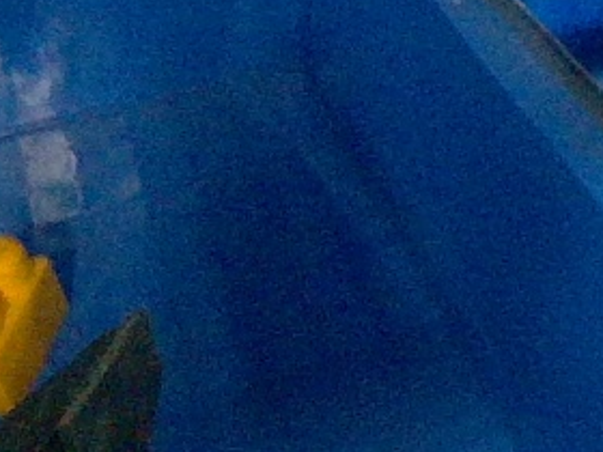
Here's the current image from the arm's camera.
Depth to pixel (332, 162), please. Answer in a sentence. Its depth is about 52.3 cm.
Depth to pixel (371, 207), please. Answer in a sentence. Its depth is about 49.1 cm.
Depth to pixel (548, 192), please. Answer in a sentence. Its depth is about 26.9 cm.
